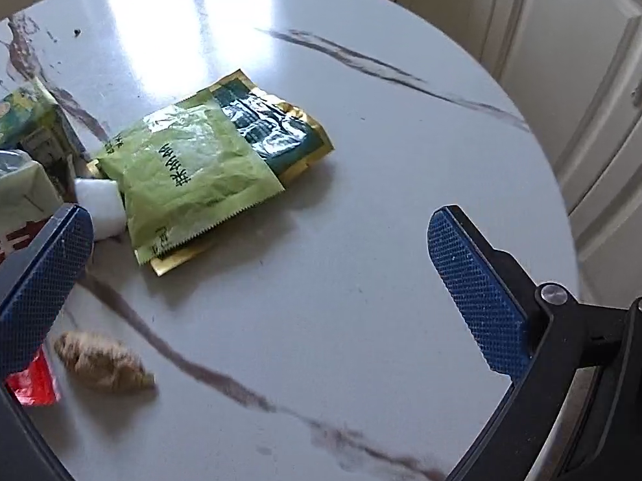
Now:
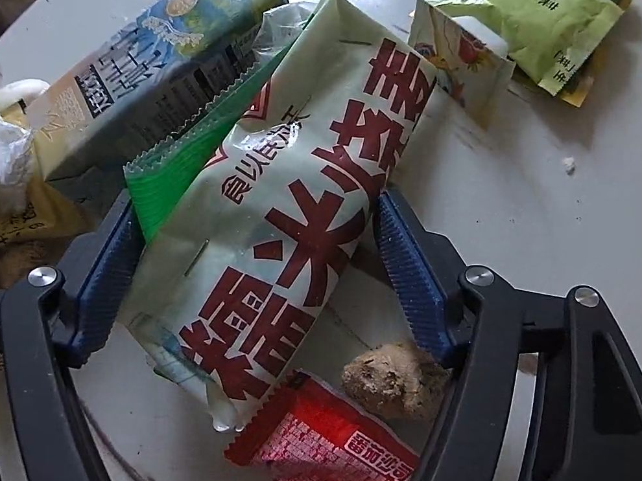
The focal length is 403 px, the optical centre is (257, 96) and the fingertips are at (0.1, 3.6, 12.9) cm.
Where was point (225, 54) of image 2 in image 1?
[16, 147]
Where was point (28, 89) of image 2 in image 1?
out of view
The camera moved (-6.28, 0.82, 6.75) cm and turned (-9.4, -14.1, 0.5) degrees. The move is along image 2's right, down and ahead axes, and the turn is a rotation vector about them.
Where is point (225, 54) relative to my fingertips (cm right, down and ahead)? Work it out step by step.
Same point in image 1: (16, 147)
Lens distortion: too large to triangulate
Depth by eye ≈ 14.1 cm
Right of the camera = (x - centre x) × depth / focal length = (225 - 257) × 14.1 / 403 = -1.1 cm
Down from the camera = (y - centre y) × depth / focal length = (54 - 96) × 14.1 / 403 = -1.5 cm
Offset = (right, down, depth) - fingertips = (-1.1, -1.5, 14.1) - (0.1, 3.6, 12.9) = (-1.2, -5.1, 1.2) cm
Between the fingers? no
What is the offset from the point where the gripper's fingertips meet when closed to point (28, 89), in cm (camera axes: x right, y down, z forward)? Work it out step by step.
Same point in image 1: out of view, so can't triangulate
Depth by eye ≈ 18.4 cm
Right of the camera ≈ -11.8 cm
Down from the camera ≈ -0.4 cm
Offset = (right, down, depth) - fingertips = (-11.8, -0.4, 18.4) - (0.1, 3.6, 12.9) = (-11.9, -4.0, 5.5) cm
Between the fingers? no
